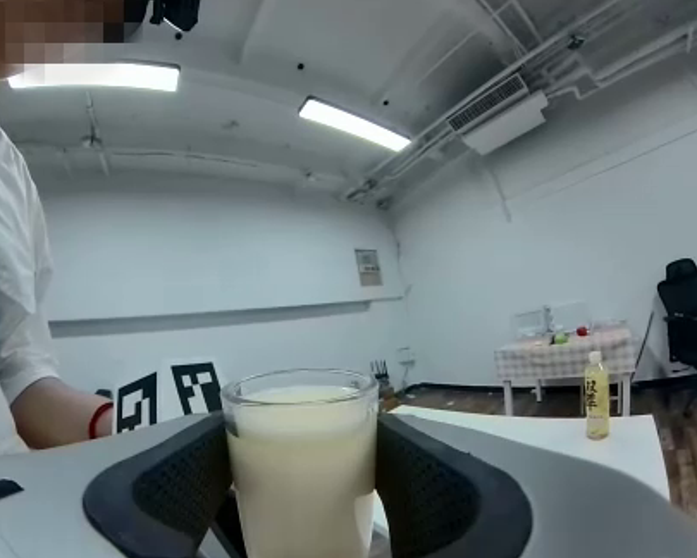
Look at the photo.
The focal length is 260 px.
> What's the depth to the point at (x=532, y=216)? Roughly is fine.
About 2.7 m from the camera.
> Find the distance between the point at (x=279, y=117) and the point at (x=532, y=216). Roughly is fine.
The distance is about 2.9 m.
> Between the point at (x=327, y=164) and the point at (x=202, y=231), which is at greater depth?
It's the point at (x=327, y=164).
